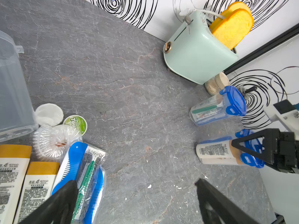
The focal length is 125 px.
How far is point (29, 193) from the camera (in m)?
0.187
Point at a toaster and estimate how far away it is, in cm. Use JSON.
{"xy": [196, 48], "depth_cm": 39.3}
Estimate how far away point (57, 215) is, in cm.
7.3
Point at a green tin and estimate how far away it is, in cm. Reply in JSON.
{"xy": [75, 124], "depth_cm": 25.7}
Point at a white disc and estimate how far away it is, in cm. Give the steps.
Pixel: (49, 114)
Opposite edges: (49, 103), (49, 125)
Size in pixels = 125 - 103 = 22 px
True size: about 4.2 cm
Distance from the camera = focal length * true size / size in pixels = 125 * 4.2 / 22 = 23.9 cm
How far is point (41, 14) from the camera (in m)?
0.308
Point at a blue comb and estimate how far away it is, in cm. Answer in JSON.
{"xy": [72, 159], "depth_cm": 22.3}
